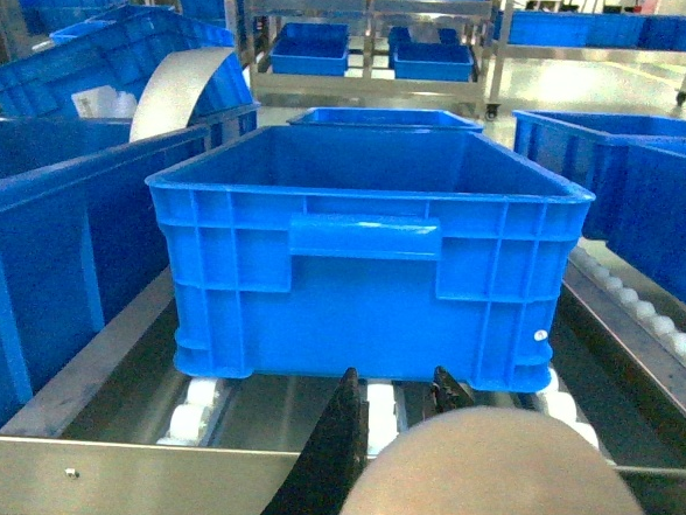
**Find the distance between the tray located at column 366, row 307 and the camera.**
Approx. 0.353 metres

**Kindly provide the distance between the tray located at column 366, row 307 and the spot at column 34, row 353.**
Approx. 0.252 metres

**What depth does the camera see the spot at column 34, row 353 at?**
Approx. 0.357 metres

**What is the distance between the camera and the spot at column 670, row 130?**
Approx. 0.815 metres

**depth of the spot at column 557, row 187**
Approx. 0.343 metres

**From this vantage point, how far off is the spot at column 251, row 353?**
Approx. 0.376 metres

